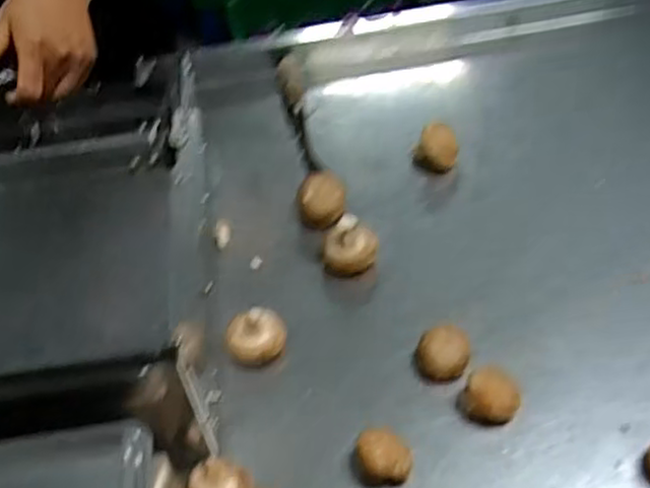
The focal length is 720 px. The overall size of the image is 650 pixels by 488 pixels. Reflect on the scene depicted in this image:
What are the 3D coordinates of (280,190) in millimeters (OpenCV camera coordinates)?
(-49, -60, 802)

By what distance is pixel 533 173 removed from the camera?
2.628ft

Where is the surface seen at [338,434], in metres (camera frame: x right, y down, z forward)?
(0.011, 0.156, 0.586)

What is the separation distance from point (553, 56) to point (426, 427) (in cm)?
57.0

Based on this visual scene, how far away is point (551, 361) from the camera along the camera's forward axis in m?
0.616

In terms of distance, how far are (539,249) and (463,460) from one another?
24.2 cm

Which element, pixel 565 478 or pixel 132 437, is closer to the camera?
pixel 132 437

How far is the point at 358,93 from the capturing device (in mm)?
905

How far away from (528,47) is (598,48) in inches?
3.49

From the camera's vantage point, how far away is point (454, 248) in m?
0.721

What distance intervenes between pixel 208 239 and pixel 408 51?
0.434 metres

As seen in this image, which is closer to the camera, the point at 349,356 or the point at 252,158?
the point at 349,356

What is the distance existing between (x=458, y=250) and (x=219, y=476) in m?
0.325

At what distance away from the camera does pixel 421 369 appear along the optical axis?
61.0cm

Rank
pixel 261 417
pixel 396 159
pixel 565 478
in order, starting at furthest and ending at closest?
1. pixel 396 159
2. pixel 261 417
3. pixel 565 478

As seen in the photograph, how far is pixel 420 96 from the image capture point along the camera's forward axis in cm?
89.4

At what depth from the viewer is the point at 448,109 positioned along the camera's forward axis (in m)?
0.878

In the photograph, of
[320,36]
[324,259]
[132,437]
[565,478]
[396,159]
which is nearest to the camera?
[132,437]

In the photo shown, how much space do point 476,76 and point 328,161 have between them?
0.766 feet

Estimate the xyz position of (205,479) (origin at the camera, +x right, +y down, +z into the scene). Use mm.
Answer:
(-90, 178, 539)

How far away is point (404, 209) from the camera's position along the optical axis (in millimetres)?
770

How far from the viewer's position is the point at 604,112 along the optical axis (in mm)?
858

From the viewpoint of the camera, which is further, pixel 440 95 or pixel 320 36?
pixel 320 36
